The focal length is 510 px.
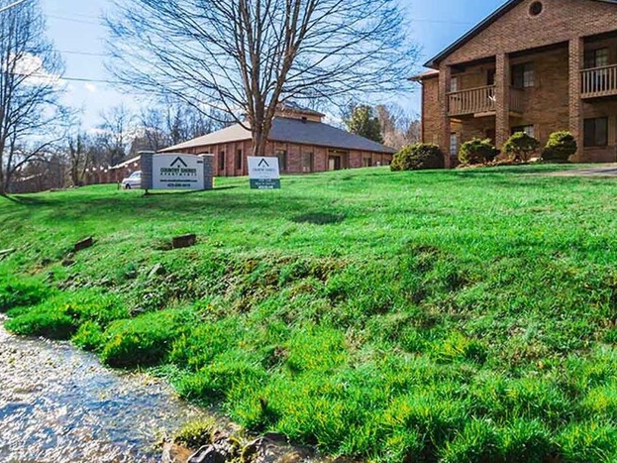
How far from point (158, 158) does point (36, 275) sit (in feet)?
25.0

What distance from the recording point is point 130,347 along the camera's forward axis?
5.74m

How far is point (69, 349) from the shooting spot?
621 centimetres

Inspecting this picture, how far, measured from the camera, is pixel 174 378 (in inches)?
200

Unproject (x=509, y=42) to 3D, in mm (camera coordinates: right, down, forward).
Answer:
(9325, -8782, 22839)

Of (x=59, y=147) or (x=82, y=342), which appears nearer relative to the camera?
(x=82, y=342)

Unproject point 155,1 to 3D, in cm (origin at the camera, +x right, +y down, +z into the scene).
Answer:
(-569, -860, 1873)

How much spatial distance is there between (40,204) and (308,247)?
14.9 meters

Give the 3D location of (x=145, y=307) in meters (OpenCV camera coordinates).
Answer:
(-2.21, 1.02, 7.05)

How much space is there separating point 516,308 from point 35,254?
10.0 metres

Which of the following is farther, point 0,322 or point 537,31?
point 537,31

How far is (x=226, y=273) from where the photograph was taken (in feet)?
24.0

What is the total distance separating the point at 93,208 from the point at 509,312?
13.3m

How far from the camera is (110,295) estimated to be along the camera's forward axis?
771 cm

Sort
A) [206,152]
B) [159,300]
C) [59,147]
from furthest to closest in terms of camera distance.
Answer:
[59,147] > [206,152] > [159,300]

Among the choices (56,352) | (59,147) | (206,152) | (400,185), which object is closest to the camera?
(56,352)

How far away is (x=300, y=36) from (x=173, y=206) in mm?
10051

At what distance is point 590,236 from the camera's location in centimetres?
584

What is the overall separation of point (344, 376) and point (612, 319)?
239 centimetres

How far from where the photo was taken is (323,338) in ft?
17.0

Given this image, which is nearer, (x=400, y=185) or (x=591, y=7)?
(x=400, y=185)

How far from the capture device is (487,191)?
10.6 metres

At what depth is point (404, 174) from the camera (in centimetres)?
1707
